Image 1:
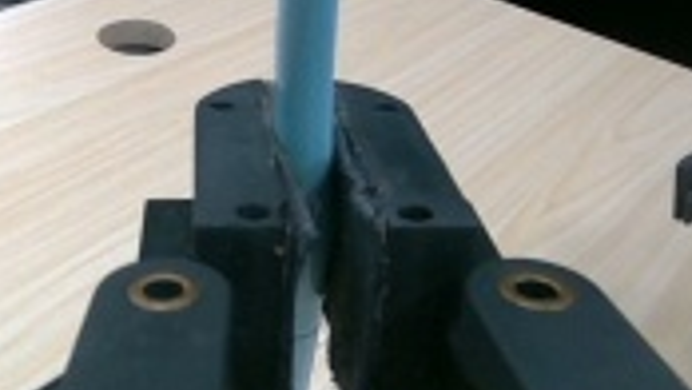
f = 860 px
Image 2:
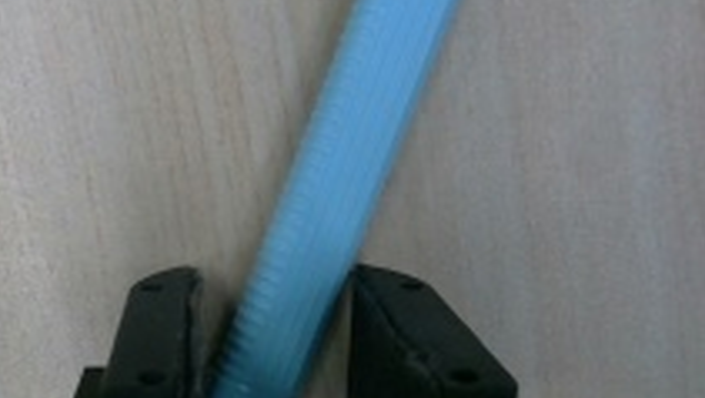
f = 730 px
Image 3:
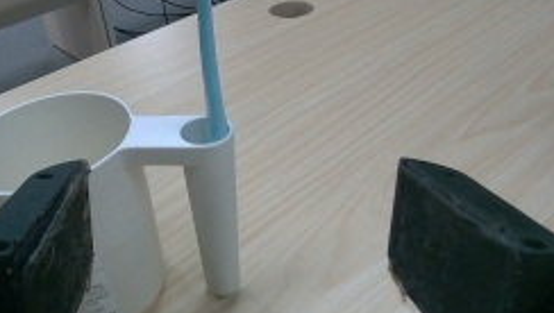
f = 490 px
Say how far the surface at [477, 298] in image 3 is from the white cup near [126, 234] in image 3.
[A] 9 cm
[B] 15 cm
B
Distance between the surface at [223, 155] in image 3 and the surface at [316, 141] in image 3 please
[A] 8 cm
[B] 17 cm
B
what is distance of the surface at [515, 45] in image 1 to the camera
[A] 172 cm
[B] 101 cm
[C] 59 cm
C
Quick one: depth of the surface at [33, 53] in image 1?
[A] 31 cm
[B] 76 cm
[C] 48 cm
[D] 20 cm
C
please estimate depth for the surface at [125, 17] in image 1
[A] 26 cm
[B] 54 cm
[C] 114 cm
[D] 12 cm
B
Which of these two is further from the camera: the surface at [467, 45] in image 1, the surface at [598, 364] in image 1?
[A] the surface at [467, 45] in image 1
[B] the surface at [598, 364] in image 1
A
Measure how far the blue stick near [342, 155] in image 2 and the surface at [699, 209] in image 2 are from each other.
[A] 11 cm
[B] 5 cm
B
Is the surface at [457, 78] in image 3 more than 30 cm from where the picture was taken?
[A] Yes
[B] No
A
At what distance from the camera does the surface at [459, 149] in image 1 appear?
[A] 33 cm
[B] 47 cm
B
